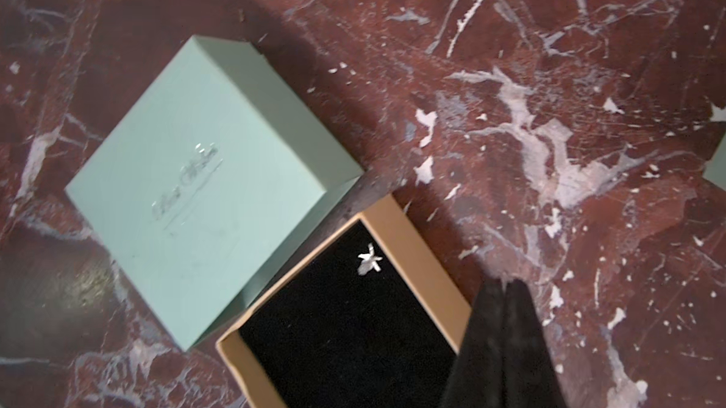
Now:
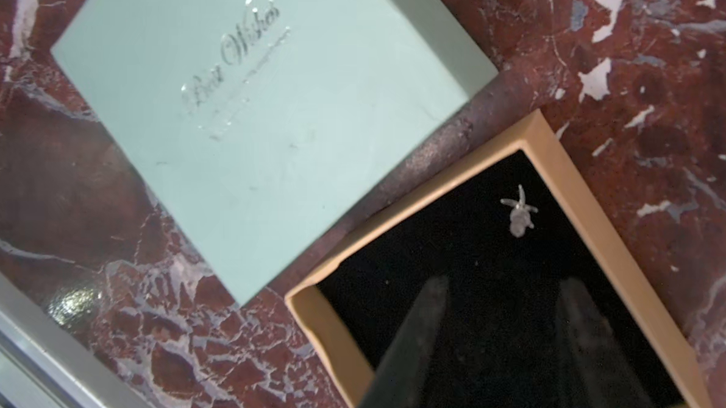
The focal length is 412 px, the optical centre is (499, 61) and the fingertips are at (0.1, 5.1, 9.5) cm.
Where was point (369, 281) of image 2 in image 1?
[276, 326]
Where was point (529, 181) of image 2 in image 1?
[372, 240]
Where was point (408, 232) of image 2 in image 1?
[299, 285]
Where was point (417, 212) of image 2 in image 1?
[302, 270]
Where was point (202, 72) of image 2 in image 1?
[167, 192]
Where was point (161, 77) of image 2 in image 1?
[139, 198]
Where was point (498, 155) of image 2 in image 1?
[345, 226]
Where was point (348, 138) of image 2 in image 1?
[256, 224]
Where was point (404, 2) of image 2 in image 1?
[291, 138]
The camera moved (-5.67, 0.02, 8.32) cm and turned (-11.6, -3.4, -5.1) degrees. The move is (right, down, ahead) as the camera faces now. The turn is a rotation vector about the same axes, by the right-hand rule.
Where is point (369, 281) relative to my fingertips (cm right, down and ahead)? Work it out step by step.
Same point in image 1: (276, 326)
Lens distortion: small, but non-square pixels can throw off triangulation
Estimated depth ~ 12.4 cm
Right of the camera ~ -3.9 cm
Down from the camera ~ 6.2 cm
Offset = (right, down, depth) - fingertips = (-3.9, 6.2, 12.4) - (0.1, 5.1, 9.5) = (-4.0, 1.1, 2.9) cm
Between the fingers? no
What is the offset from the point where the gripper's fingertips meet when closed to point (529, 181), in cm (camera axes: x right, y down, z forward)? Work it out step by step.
Same point in image 1: (372, 240)
Lens distortion: small
With the camera's turn undone = (372, 240) rotated by (11.6, 3.4, 5.1) degrees = (394, 136)
Parallax in x = 394 - 529 = -135 px
Pixels from centre = 394 - 499 = -105 px
Depth = (focal length * move right - pixels from centre * move ahead) / parallax = (412 * (-5.67) - (-105) * 8.32) / (-135) = (-2336.04 - (-873.6)) / (-135) = -1462.44 / (-135) = 10.8 cm
Right of the camera ~ 0.8 cm
Down from the camera ~ 3.0 cm
Offset = (right, down, depth) - fingertips = (0.8, 3.0, 10.8) - (0.1, 5.1, 9.5) = (0.7, -2.1, 1.3) cm
Between the fingers? no
